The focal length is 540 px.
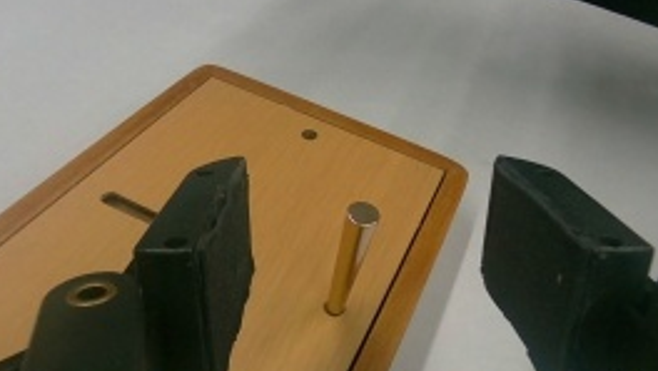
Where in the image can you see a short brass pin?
[352, 257]

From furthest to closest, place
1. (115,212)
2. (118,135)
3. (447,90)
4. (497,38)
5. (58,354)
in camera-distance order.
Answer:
(497,38) → (447,90) → (118,135) → (115,212) → (58,354)

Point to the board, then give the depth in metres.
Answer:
(270, 180), 0.215 metres

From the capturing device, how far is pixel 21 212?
185mm

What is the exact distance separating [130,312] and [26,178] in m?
0.162

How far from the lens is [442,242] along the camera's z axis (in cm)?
20.5

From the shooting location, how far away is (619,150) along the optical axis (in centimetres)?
28.3

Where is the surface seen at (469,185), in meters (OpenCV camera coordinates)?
(0.063, 0.000, 0.243)

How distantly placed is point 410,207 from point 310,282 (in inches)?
2.26

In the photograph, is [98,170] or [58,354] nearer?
[58,354]

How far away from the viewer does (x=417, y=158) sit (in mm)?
239

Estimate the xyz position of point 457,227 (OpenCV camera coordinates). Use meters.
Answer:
(0.053, 0.018, 0.220)

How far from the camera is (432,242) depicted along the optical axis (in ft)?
0.668

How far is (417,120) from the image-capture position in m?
0.273

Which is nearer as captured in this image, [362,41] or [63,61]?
[63,61]

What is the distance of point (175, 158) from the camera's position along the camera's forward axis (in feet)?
0.711

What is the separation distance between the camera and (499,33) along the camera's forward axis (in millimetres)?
362

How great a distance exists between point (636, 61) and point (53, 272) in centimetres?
37.3

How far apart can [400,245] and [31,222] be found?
0.420 feet
